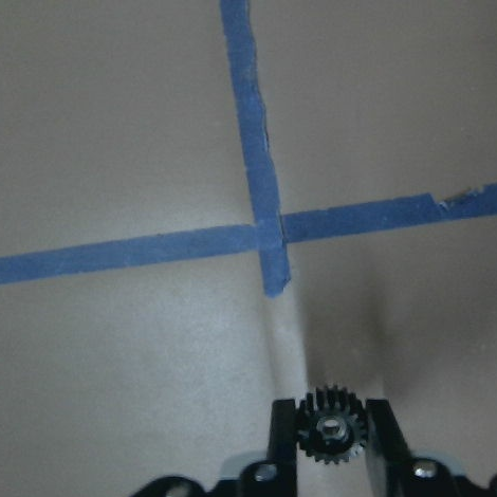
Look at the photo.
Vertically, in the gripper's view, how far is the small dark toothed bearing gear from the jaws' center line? Around 1 centimetre up, I think.
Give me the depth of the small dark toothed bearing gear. That's 15 centimetres.
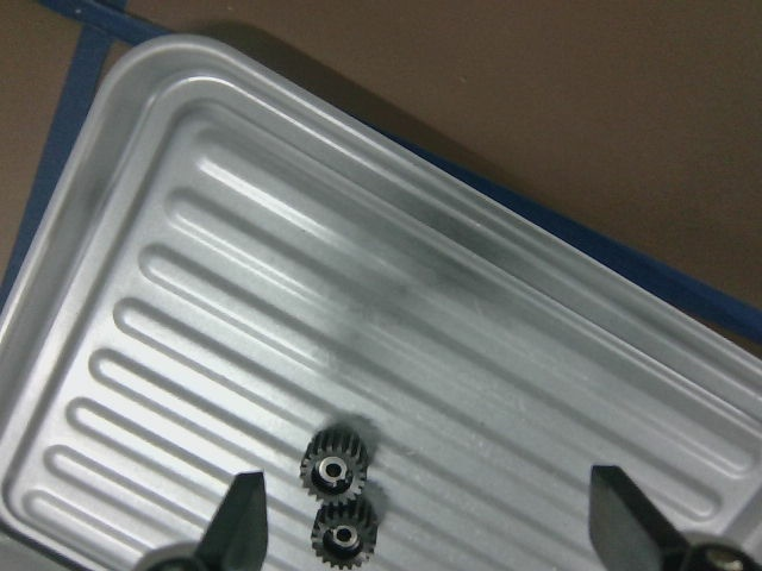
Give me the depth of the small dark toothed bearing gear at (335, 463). That's 18 centimetres.
